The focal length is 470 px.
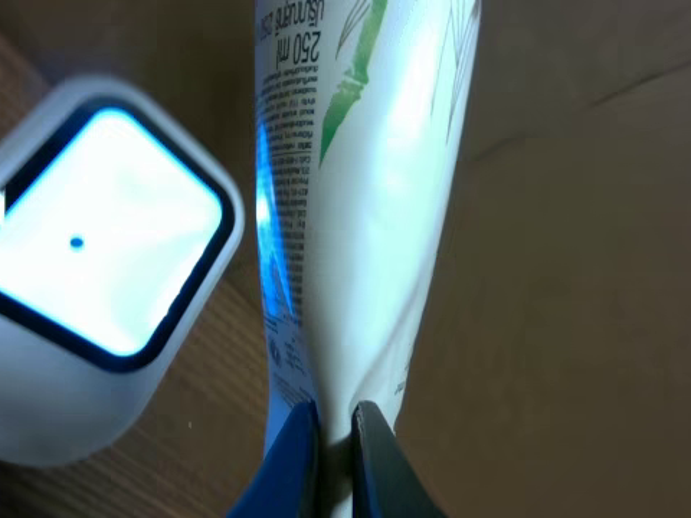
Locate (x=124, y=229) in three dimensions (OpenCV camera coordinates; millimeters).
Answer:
(-78, -10, 162)

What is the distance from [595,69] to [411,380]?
0.229 metres

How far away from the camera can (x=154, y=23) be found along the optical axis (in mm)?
225

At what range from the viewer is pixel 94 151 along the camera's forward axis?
0.512 feet

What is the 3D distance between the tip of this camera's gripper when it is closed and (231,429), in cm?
19.2

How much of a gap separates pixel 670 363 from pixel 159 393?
291 mm

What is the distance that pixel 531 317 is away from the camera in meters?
0.281

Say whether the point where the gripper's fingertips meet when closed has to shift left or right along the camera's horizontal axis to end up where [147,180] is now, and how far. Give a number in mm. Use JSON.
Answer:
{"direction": "left", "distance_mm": 70}

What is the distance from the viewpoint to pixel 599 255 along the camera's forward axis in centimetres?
24.6

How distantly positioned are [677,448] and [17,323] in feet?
1.273

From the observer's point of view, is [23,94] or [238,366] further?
[238,366]

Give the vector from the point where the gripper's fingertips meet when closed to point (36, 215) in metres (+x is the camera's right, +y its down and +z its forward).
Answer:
(-0.094, -0.048, 0.048)

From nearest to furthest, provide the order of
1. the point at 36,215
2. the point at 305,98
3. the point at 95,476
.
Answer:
1. the point at 305,98
2. the point at 36,215
3. the point at 95,476

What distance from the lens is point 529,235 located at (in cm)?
24.8

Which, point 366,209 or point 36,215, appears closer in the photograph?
point 366,209

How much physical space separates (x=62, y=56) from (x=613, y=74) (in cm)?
27.0

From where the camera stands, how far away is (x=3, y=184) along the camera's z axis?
0.450ft

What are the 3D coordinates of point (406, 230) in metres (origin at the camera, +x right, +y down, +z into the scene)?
(0.012, -0.005, 0.090)

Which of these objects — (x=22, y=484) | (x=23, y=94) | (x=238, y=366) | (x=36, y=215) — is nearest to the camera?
(x=36, y=215)

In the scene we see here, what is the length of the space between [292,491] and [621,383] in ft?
0.987

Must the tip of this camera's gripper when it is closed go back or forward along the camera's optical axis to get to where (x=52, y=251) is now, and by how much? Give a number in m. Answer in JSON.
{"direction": "forward", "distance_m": 0.051}

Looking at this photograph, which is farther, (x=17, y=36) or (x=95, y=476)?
(x=17, y=36)

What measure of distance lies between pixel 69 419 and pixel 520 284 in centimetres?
22.7

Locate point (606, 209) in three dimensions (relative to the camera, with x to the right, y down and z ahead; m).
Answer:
(0.128, -0.024, 0.231)

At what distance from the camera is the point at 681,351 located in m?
0.271

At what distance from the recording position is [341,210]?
8.5 centimetres

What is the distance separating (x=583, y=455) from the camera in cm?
34.7
